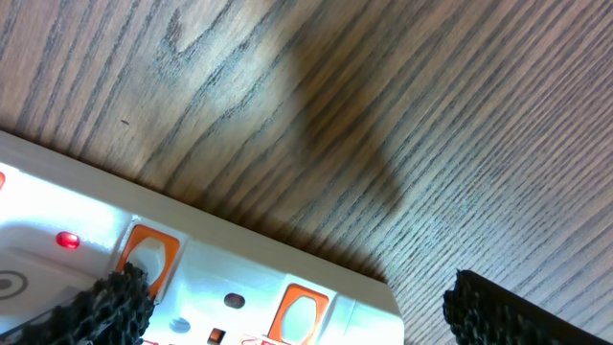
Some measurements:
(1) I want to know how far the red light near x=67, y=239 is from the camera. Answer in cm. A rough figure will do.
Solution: about 9 centimetres
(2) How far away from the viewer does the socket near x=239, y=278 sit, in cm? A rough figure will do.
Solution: about 10 centimetres
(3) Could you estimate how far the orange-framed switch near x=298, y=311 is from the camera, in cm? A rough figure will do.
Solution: about 11 centimetres
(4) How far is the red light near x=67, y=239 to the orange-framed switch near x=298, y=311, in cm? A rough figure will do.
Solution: about 8 centimetres
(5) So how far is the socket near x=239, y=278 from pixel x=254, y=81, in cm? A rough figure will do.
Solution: about 7 centimetres
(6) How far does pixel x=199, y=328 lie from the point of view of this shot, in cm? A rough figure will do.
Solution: about 11 centimetres
